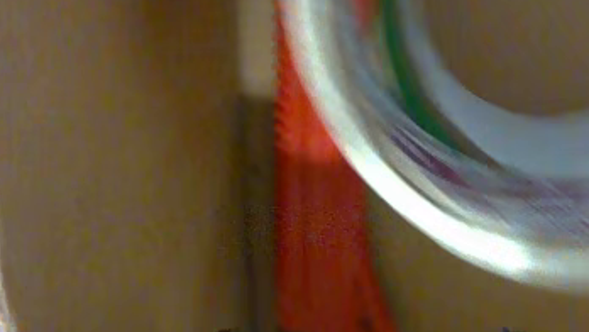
(1) How far does pixel (464, 71) lie from the point of view of this shot? [millimetres] Number only.
Solution: 148
(2) Please tell me the depth of pixel (518, 16) as seen from the camera. [millimetres] Number only.
Solution: 139
(3) Where along the depth axis is pixel (297, 165), counting from the camera? [millimetres] Number only.
Solution: 166
(4) Pixel (297, 165) from pixel (525, 319), distance? [millimetres] Number only.
Solution: 90
(5) How far is it from pixel (559, 114) over to pixel (518, 16)? [millimetres] Number only.
Solution: 30
(6) How far back from the lens is pixel (559, 114)? [millimetres] Number only.
Solution: 146
